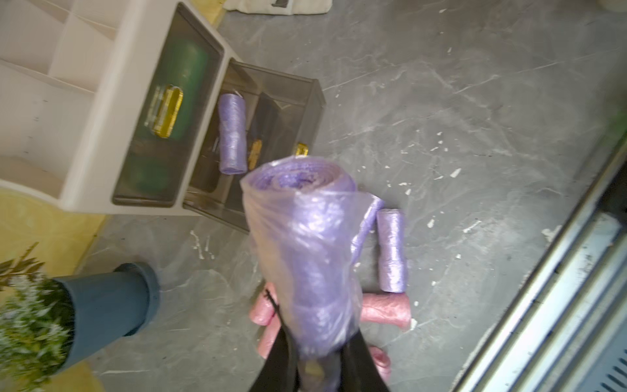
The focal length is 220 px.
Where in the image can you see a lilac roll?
[305,244]

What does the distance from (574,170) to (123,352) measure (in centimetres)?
83.2

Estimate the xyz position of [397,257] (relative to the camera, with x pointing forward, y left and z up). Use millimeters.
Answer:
(302, -114, -86)

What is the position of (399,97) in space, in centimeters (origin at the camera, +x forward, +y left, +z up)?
(35.2, -13.5, 14.0)

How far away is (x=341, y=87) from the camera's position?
0.380m

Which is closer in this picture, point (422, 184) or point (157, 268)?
point (422, 184)

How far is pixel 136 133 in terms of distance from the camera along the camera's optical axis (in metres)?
0.197

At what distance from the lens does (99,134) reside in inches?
6.77

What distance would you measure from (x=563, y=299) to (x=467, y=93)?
0.919 feet

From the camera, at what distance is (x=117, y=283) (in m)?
0.405

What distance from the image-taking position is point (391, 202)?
0.340 m

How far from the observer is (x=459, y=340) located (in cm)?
30.0

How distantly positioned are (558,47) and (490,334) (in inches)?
14.86

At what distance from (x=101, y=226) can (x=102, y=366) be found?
282 millimetres

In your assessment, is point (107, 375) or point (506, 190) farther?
point (107, 375)

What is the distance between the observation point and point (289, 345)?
69 millimetres

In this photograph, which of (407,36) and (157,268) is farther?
(157,268)

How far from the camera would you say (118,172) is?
190mm
